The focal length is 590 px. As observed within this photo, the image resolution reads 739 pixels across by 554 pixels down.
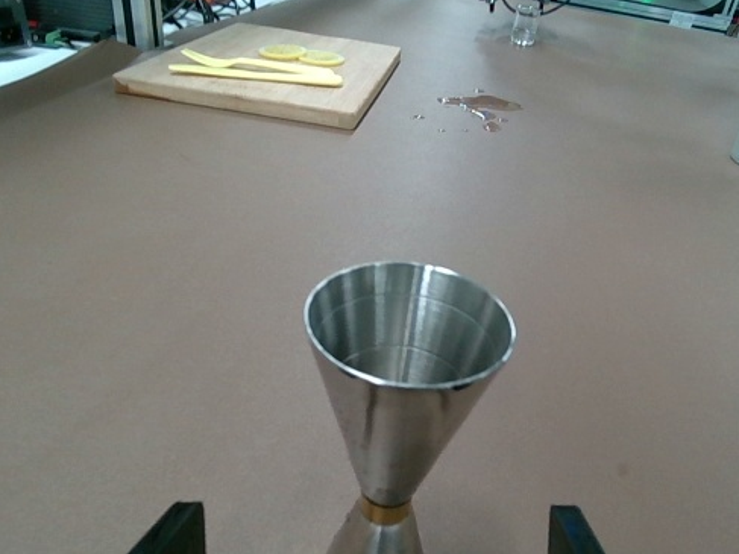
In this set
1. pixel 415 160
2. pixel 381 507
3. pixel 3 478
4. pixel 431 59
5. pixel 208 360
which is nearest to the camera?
pixel 381 507

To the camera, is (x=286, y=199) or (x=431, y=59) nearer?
(x=286, y=199)

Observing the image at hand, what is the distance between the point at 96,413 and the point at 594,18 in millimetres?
1643

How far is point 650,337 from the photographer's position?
1.094ft

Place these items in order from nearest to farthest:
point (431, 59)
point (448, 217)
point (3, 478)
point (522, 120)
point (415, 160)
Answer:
1. point (3, 478)
2. point (448, 217)
3. point (415, 160)
4. point (522, 120)
5. point (431, 59)

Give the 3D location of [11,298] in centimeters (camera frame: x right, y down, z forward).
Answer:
(-18.3, 1.1, 31.4)

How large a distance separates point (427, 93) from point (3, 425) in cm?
59.4

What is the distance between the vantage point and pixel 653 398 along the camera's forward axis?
0.289 m

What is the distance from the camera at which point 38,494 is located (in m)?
0.218

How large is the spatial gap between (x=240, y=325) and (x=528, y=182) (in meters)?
0.311

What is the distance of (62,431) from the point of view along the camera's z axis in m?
0.243

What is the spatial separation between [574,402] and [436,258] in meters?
0.141

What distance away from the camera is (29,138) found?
19.16 inches

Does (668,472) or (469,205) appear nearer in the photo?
(668,472)

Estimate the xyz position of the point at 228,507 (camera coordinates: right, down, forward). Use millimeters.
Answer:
(-52, 86, 219)

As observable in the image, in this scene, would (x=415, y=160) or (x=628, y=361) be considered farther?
(x=415, y=160)

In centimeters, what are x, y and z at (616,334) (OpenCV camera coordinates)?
(14.5, 3.4, 33.4)

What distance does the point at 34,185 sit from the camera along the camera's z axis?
0.420m

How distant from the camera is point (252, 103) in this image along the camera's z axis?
1.901ft

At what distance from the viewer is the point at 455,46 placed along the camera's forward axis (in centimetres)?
98.7

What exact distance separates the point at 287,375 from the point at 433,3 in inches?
51.24

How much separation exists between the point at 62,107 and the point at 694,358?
55.2 centimetres

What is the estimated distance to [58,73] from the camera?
0.618m
